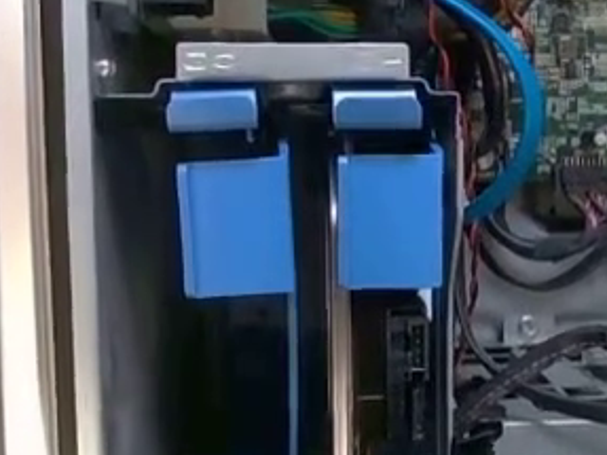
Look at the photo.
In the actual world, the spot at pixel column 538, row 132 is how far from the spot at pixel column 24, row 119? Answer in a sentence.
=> The estimated distance from the spot at pixel column 24, row 119 to the spot at pixel column 538, row 132 is 189 millimeters.
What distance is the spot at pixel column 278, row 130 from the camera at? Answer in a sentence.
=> The spot at pixel column 278, row 130 appears at a camera distance of 170 millimeters.
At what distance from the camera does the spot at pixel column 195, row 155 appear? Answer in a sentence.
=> Seen from the camera, the spot at pixel column 195, row 155 lies at a depth of 164 millimeters.
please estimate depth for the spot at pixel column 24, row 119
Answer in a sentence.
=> The spot at pixel column 24, row 119 has a depth from the camera of 305 millimeters.
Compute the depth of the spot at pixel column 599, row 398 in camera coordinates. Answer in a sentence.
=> The spot at pixel column 599, row 398 lies at roughly 239 millimeters from the camera.
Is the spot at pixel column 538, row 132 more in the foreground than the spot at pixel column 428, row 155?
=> No
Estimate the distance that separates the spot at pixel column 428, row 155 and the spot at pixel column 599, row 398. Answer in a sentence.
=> A straight line from the spot at pixel column 428, row 155 to the spot at pixel column 599, row 398 would be 118 millimeters long.
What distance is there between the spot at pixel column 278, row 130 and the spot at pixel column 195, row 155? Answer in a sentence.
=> The spot at pixel column 195, row 155 lies at a distance from the spot at pixel column 278, row 130 of about 18 millimeters.
